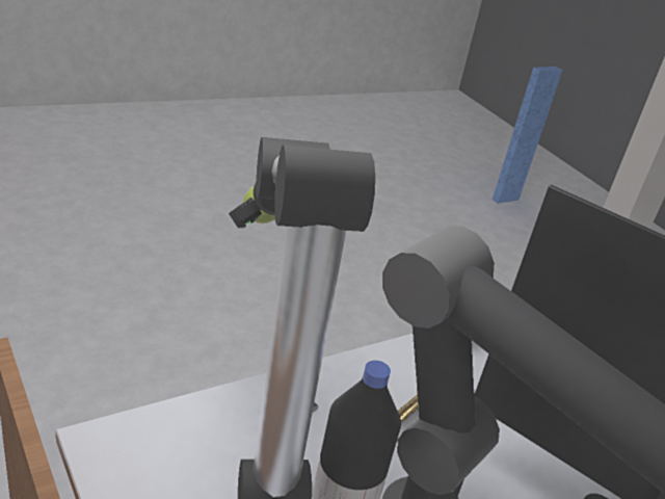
depth at the bottle at <358, 439> - 853 mm
lens-to-spot at pixel <531, 418> distance - 1071 mm
lens-to-spot at pixel <555, 432> distance - 1053 mm
estimated 3D distance, the bottle at <358, 439> to the spot at pixel <497, 336> - 198 mm
farther one between the spot at pixel <508, 348> and the spot at pixel <517, 464> - The spot at pixel <517, 464>
the spot at pixel <497, 336> depth (from camera) - 810 mm
